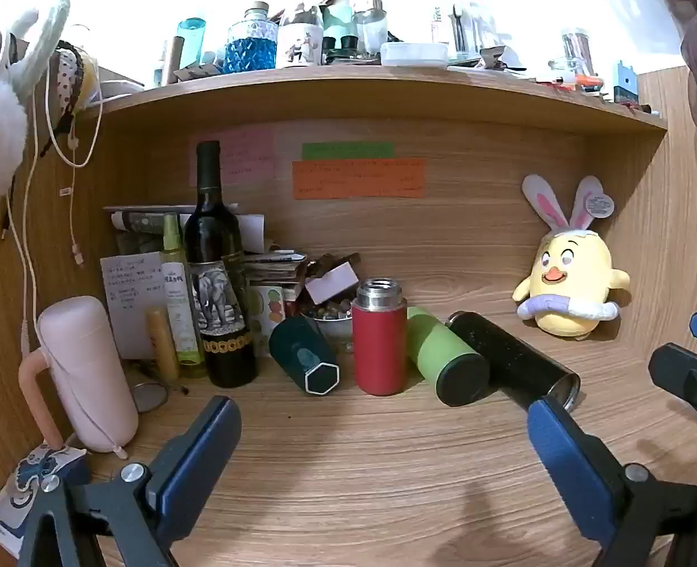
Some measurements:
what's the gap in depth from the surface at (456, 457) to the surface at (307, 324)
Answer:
15.0 cm.
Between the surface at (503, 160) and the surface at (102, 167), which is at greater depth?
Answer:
The surface at (503, 160).
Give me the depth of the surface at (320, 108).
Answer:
42.6 cm.
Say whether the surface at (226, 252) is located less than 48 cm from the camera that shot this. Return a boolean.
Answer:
True
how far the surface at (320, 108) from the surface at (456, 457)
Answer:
44.7 cm.
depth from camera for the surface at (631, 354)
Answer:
39.7 cm.
